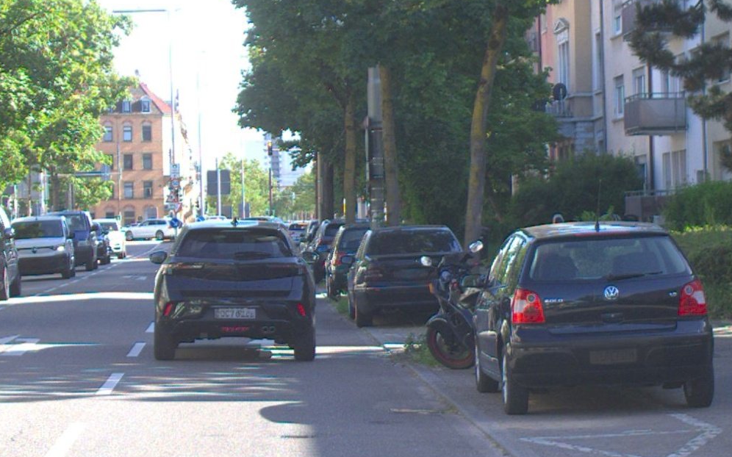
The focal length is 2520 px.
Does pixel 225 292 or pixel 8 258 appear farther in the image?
pixel 8 258

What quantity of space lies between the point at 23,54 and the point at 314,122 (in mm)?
16703

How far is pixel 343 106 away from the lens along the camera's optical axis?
220 feet

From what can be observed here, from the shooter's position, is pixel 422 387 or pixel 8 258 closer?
pixel 422 387

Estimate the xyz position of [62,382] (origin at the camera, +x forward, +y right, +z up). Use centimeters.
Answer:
(2322, -280, -142)

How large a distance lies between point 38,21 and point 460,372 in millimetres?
29521

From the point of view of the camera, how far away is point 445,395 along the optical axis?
71.5 ft

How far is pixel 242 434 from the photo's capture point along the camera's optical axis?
707 inches

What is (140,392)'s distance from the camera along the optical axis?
72.6 ft

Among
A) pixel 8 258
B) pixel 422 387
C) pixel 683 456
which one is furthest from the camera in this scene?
pixel 8 258

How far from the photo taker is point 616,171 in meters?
77.3

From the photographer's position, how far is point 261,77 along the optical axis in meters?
71.0

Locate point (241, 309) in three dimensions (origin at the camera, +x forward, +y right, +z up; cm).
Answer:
(2646, -131, -85)

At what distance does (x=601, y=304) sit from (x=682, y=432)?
182cm

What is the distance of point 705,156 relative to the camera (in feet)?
241

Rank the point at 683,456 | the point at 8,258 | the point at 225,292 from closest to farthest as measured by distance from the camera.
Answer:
the point at 683,456
the point at 225,292
the point at 8,258

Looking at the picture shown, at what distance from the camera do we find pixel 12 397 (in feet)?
69.3

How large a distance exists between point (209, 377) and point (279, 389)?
1872mm

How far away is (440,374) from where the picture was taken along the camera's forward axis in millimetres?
24889

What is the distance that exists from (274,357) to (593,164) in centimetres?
5048

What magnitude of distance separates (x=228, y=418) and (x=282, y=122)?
51.6 metres

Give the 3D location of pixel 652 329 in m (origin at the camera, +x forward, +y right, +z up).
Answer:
(19.06, 2.16, -0.76)
